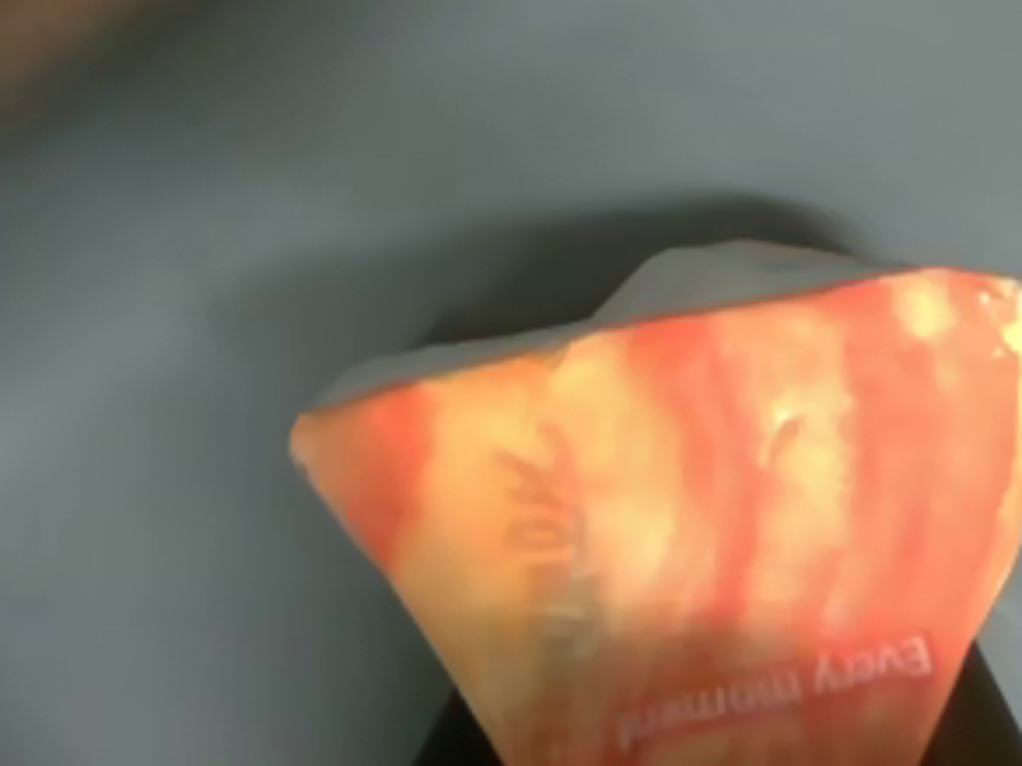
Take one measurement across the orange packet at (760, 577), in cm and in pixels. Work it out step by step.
Real span ~ 3.8 cm
Opposite edges: (386, 577), (1006, 577)
Apparent span = 1006 - 386 = 620 px
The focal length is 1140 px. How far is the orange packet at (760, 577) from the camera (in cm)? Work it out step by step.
Depth = focal length * real span / apparent span = 1140 * 3.8 / 620 = 7.0 cm
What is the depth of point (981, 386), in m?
0.07
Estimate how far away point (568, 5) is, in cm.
10.3
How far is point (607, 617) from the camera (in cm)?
6.7
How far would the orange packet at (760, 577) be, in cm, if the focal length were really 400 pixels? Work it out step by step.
Depth = focal length * real span / apparent span = 400 * 3.8 / 620 = 2.5 cm
